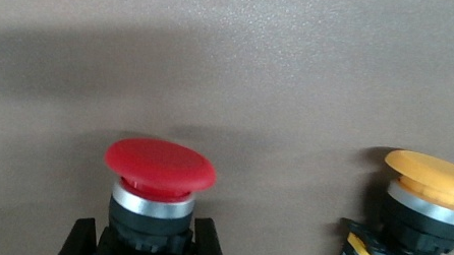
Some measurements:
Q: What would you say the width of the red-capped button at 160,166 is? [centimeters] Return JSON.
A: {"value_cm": 3.7}
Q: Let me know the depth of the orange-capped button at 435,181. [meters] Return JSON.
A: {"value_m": 0.142}
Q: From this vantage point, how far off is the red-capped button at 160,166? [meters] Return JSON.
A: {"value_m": 0.127}
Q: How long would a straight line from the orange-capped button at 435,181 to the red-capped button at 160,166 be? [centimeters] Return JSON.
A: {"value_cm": 10.1}
